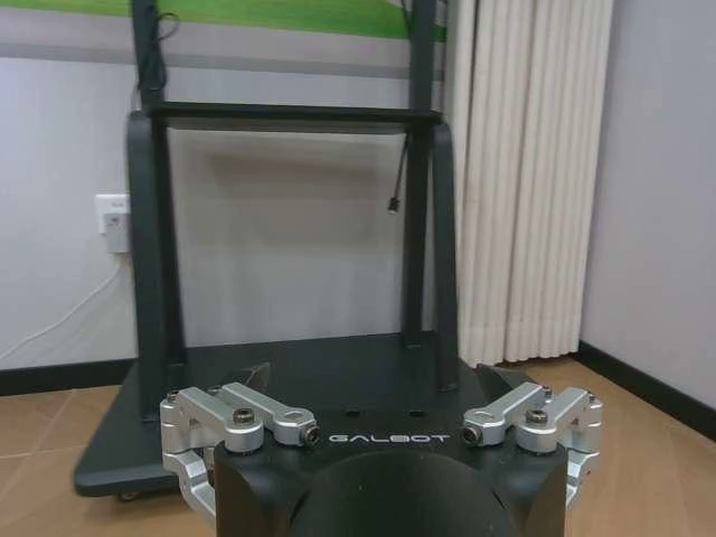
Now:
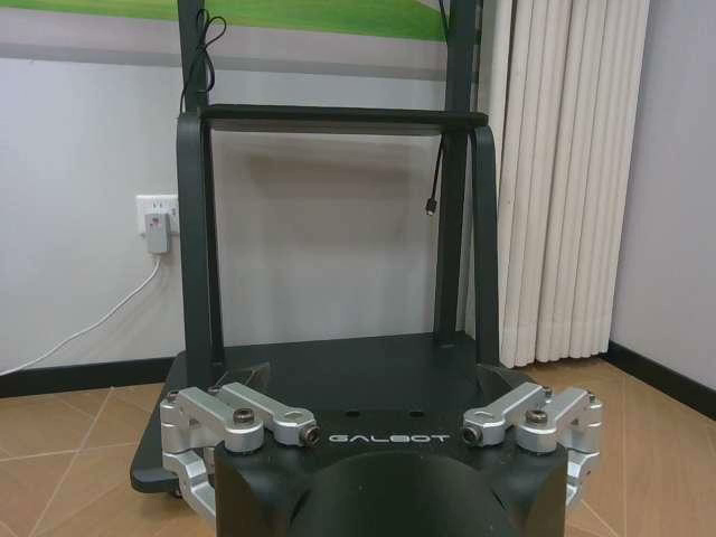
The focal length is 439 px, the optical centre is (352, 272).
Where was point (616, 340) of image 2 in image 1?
[586, 340]
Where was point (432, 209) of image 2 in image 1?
[395, 208]
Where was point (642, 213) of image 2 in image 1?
[609, 212]
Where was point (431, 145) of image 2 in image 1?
[396, 144]
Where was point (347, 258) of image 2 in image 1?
[314, 258]
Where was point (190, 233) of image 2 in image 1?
[140, 233]
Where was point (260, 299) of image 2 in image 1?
[225, 299]
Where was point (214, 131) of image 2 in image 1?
[172, 130]
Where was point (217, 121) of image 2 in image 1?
[172, 119]
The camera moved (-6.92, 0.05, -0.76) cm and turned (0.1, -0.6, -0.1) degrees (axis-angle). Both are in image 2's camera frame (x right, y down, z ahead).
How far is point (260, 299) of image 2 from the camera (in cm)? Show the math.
In image 1: (225, 299)
Lens distortion: small
With the camera's turn undone = (225, 299) rotated by (-0.1, 0.6, 0.1) degrees = (230, 299)
Parallax in x = 230 - 260 = -30 px
Pixels from centre = 230 - 352 = -122 px
Depth = (focal length * move right - pixels from centre * move ahead) / parallax = (439 * (-6.92) - (-122) * (-0.76)) / (-30) = (-3037.88 - 92.72) / (-30) = -3130.6 / (-30) = 104.4 cm
